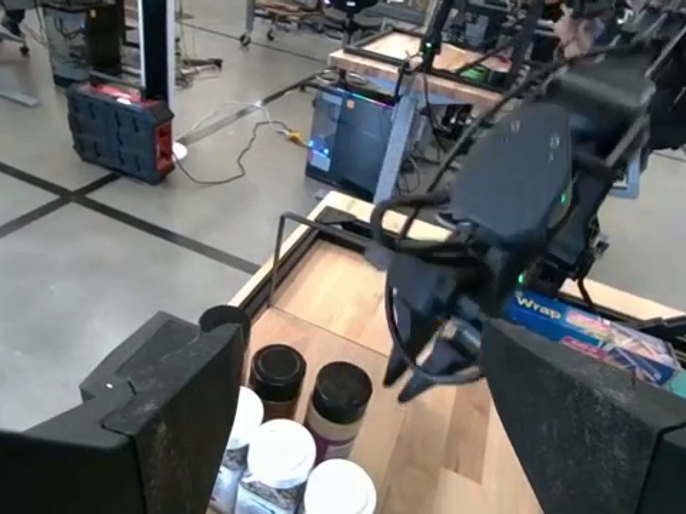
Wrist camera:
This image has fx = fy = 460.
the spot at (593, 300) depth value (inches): 30.8
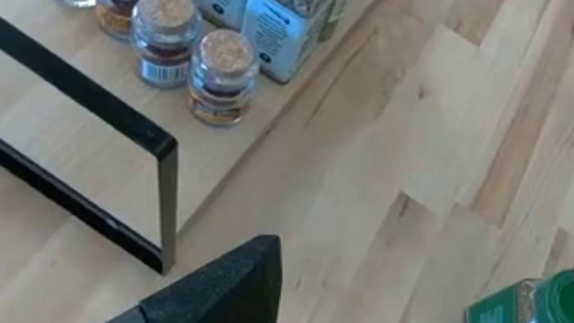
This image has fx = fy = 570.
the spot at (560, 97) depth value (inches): 20.5
